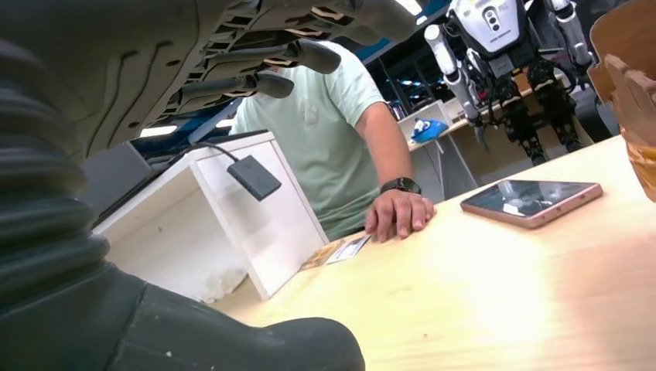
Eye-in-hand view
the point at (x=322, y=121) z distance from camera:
876 mm
